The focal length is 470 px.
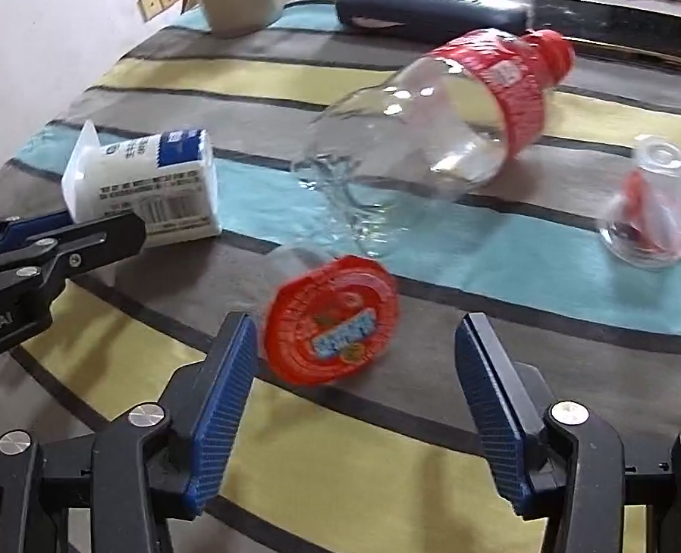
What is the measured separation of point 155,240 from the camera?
19.3 cm

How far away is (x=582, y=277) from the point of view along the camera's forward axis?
0.161 metres

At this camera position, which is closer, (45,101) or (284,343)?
(284,343)

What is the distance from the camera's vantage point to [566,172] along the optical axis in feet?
0.636

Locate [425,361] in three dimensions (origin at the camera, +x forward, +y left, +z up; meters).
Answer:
(0.157, -0.029, -0.030)

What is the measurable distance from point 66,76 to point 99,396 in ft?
4.567

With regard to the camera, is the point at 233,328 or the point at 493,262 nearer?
the point at 233,328

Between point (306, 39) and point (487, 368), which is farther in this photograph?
point (306, 39)

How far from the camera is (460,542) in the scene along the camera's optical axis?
117mm

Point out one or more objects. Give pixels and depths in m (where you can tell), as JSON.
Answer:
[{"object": "yogurt cup", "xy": [151, 185], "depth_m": 0.176}, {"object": "flat dark slab", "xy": [636, 33], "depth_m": 0.245}, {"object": "red lid", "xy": [331, 329], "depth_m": 0.145}, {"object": "empty clear bottle", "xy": [431, 132]}]

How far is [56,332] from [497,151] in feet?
0.693

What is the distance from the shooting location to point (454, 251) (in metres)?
0.182

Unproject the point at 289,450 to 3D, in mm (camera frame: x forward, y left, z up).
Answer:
(146, 17, -58)

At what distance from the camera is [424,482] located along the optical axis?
13.2 cm

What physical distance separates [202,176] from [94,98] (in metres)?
0.242

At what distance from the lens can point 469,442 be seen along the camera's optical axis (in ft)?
0.447

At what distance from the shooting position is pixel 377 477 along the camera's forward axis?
13.5 cm

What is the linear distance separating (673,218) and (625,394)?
7.5 cm
